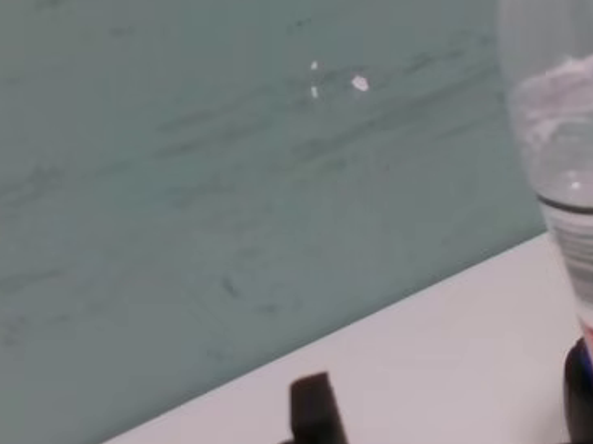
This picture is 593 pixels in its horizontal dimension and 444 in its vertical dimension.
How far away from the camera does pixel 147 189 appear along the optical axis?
0.497 meters

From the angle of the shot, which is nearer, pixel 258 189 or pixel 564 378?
pixel 564 378

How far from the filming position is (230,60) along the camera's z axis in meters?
0.500

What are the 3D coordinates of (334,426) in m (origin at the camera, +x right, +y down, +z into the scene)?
(0.007, 0.040, 0.191)

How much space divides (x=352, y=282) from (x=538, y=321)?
0.110 metres

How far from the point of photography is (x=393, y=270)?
55.1 cm

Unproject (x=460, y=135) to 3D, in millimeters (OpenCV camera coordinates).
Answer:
(92, -49, 550)

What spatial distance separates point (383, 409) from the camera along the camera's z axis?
1.471 ft

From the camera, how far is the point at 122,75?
0.483 meters

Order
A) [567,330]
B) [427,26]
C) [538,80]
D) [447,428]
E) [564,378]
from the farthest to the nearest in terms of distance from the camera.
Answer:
[427,26] > [567,330] > [447,428] > [564,378] > [538,80]

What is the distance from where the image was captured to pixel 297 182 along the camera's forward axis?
523 mm

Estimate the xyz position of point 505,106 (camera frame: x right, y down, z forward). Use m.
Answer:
(0.119, -0.066, 0.556)

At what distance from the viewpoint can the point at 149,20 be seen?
483 mm

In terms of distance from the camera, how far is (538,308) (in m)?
0.490

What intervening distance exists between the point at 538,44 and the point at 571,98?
0.016 metres

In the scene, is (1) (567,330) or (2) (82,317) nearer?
(1) (567,330)

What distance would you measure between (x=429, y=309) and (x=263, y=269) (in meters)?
0.092

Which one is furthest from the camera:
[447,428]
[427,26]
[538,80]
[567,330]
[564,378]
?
[427,26]

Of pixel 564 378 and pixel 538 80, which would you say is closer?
pixel 538 80

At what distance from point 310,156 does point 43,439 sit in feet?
0.652

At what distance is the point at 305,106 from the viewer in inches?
20.36

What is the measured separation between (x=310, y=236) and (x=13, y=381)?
0.168 meters
